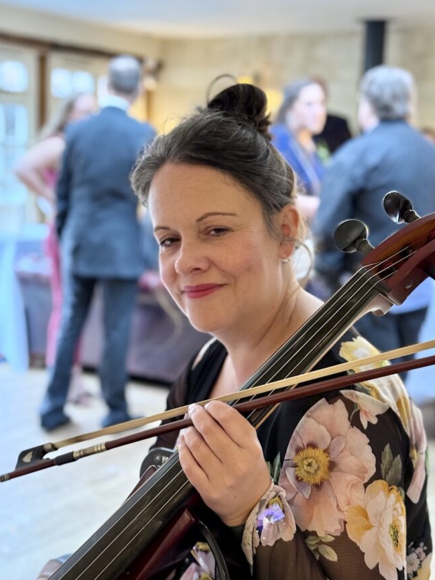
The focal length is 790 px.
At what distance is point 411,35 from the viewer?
881 cm

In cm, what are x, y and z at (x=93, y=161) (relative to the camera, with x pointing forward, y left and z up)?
(339, 53, 55)

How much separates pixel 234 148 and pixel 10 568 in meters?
1.77

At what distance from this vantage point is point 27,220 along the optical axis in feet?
28.8

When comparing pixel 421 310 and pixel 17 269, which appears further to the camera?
pixel 17 269

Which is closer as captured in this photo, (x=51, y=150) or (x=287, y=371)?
(x=287, y=371)

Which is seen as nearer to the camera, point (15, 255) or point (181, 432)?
point (181, 432)

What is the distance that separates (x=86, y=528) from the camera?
265cm

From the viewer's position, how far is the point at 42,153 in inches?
158

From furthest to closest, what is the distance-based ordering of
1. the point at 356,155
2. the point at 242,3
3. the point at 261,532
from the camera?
1. the point at 242,3
2. the point at 356,155
3. the point at 261,532

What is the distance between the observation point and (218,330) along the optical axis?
3.72 feet

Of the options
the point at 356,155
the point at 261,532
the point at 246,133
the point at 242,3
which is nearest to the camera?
the point at 261,532

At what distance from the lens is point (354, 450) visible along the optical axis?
2.93 ft

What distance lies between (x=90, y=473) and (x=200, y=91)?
25.6 feet

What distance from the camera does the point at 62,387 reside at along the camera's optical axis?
361cm

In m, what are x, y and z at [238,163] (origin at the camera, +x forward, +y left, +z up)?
(1.11, -0.03, 0.18)

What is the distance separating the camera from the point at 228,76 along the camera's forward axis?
53.5 inches

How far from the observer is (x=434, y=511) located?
9.29 feet

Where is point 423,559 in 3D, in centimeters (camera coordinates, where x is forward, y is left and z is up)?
(108, -28, -37)

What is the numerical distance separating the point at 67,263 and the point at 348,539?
2.85 m

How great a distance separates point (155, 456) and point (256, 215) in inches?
14.3

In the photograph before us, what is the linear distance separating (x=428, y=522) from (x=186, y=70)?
9838 millimetres

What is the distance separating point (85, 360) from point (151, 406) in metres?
0.74
